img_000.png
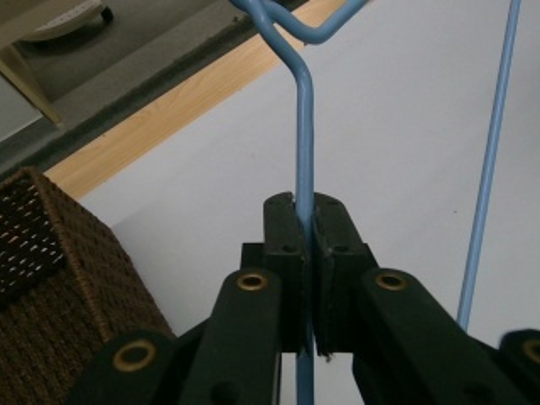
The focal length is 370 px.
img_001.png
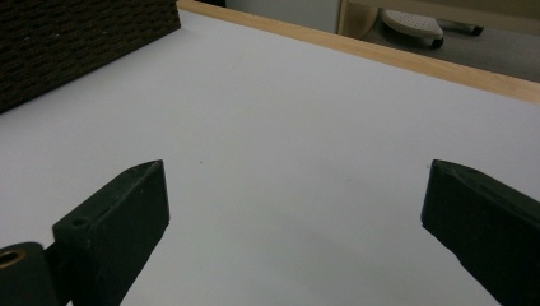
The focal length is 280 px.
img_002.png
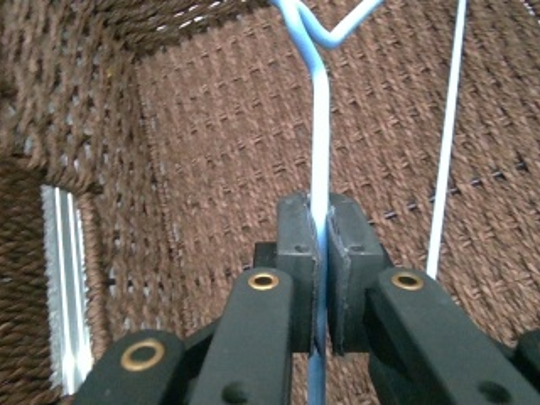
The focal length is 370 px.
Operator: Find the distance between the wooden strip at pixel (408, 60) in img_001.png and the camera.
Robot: 416 mm
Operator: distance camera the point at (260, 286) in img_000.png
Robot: 72 mm
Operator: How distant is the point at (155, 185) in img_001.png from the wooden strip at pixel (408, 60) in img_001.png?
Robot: 439 mm
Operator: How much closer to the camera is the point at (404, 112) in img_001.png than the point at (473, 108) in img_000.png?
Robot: 70 mm
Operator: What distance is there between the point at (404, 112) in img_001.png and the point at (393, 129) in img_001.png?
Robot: 34 mm
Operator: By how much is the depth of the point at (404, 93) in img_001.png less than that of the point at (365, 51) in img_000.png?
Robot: 111 mm
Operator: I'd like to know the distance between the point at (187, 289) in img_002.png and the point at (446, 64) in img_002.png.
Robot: 201 mm
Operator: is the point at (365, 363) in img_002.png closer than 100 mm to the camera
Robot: no
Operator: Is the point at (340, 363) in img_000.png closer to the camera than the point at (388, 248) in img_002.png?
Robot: no
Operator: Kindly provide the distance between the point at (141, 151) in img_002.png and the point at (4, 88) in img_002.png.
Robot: 97 mm
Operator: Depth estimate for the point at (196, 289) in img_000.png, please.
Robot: 342 mm
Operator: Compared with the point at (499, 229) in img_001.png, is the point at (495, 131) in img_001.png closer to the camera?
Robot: no
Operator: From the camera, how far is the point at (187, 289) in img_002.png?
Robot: 213 mm
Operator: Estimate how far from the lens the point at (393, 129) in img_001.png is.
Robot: 297 mm
